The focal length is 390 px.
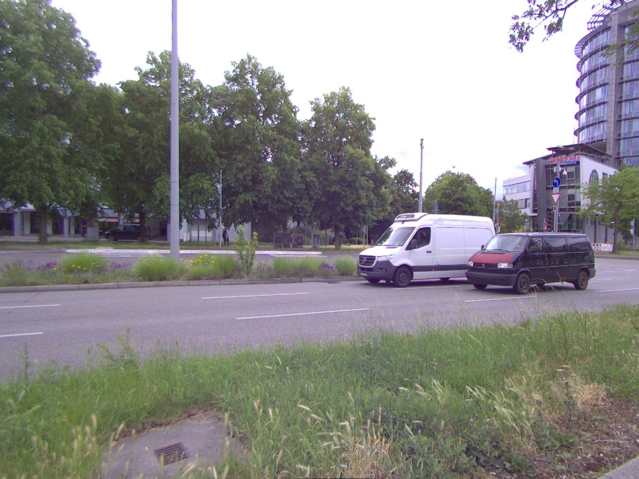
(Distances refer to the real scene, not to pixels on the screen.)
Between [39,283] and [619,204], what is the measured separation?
58.2 metres

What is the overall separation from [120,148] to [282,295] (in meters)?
24.3

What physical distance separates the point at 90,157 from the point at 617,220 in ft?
217

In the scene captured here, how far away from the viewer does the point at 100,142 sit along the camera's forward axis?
29097 millimetres

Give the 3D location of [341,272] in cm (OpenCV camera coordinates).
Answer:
(92, 131, 1619)

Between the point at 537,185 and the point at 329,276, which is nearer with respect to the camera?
the point at 329,276

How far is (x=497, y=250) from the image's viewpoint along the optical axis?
13.0m

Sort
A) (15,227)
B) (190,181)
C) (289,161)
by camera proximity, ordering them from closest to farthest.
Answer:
(190,181), (289,161), (15,227)

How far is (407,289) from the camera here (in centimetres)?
1186

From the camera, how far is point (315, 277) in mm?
15043

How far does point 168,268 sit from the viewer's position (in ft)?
43.8

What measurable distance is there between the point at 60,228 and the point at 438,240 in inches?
2014

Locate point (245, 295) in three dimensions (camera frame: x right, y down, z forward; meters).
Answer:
(-1.95, 1.41, 10.44)

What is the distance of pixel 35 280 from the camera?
11.6 m

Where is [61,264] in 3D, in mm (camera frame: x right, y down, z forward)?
(-8000, 760, 12645)

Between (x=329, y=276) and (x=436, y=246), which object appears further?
(x=329, y=276)

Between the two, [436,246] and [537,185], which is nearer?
[436,246]

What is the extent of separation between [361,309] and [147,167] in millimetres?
26974

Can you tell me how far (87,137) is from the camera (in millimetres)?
26828

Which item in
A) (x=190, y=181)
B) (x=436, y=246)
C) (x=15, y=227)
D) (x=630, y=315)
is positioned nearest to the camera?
(x=630, y=315)

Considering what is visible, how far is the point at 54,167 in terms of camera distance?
82.1 ft

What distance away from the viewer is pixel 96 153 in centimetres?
2776

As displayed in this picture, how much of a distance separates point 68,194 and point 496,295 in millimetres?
25757
